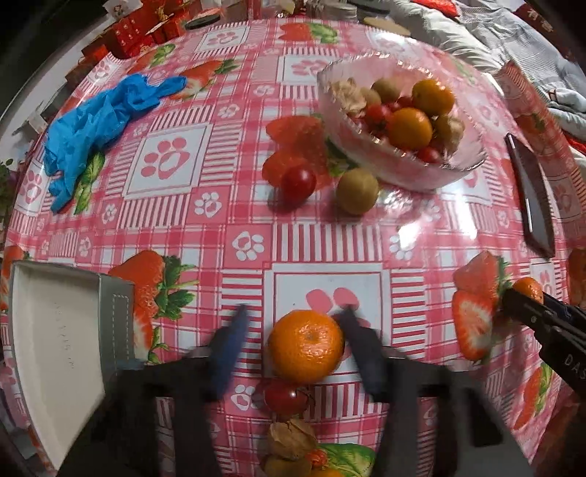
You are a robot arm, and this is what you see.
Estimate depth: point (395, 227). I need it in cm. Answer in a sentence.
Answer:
It's 14 centimetres away.
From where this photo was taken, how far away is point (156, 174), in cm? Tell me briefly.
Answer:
Close to 15 centimetres.
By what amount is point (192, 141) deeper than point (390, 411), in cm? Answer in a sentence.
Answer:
Point (192, 141) is 11 centimetres farther back.
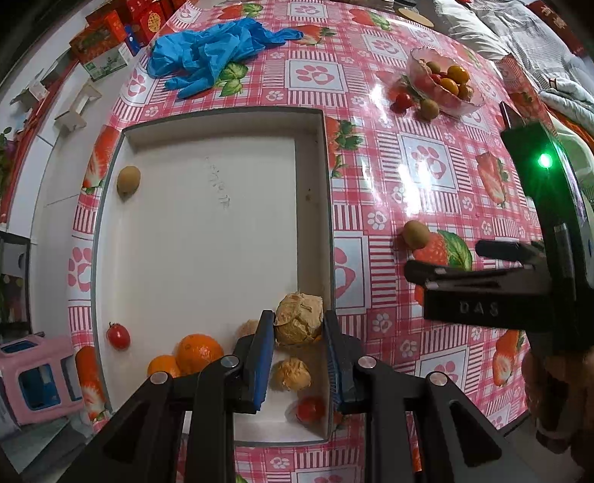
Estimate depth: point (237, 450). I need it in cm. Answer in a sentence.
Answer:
It's 16 centimetres away.
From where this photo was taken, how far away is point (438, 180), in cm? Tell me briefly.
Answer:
Close to 23 centimetres.
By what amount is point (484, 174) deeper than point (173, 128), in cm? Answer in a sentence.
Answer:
Point (484, 174) is 4 centimetres farther back.
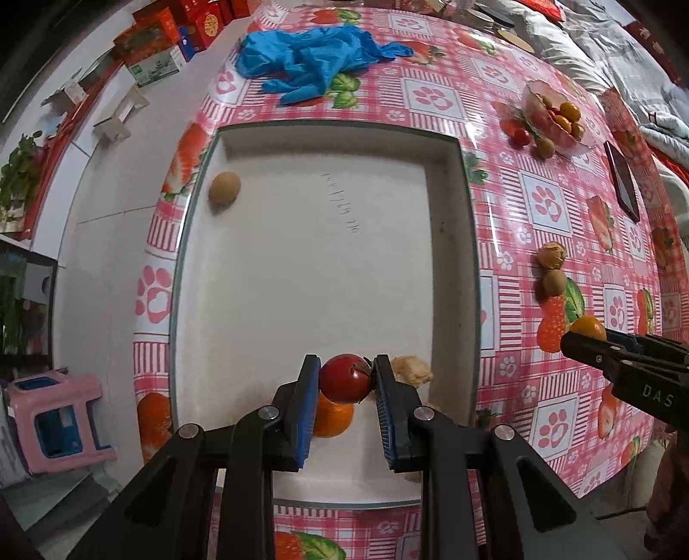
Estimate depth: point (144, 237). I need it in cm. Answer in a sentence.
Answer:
It's 24 centimetres away.
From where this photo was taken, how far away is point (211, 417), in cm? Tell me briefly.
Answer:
Close to 18 centimetres.
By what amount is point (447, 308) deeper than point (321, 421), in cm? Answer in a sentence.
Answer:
Point (447, 308) is 5 centimetres farther back.
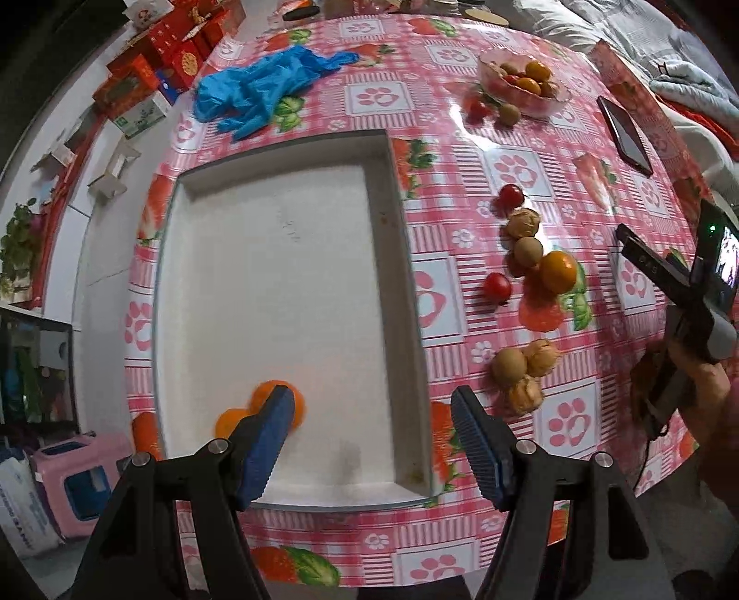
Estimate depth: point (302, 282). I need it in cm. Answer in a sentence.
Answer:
It's 22 centimetres away.
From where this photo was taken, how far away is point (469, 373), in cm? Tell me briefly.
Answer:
Close to 21 centimetres.
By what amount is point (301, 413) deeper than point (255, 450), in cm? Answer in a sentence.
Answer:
Point (301, 413) is 11 centimetres farther back.
